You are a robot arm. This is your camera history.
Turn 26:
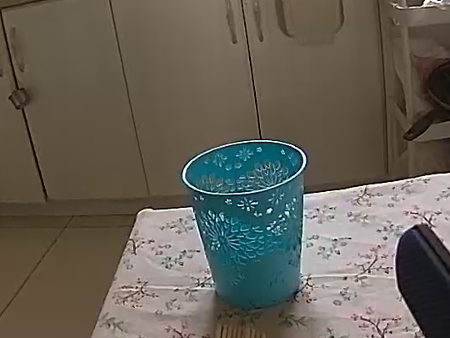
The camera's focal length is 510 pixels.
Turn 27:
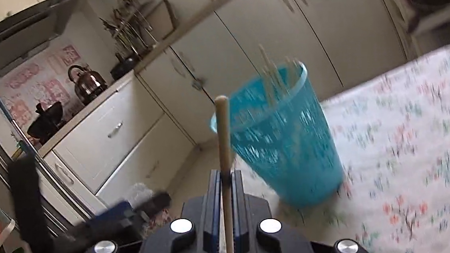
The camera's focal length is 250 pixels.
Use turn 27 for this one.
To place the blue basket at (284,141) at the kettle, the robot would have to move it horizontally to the left in the image.
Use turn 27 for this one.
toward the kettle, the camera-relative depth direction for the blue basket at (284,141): farther
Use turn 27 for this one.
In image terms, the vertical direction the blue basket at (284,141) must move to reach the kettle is up.
